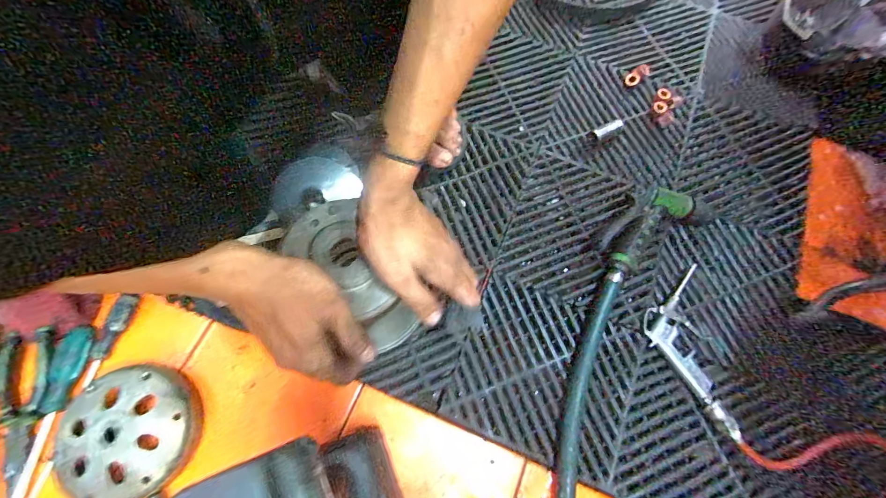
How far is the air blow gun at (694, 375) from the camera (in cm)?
45.3
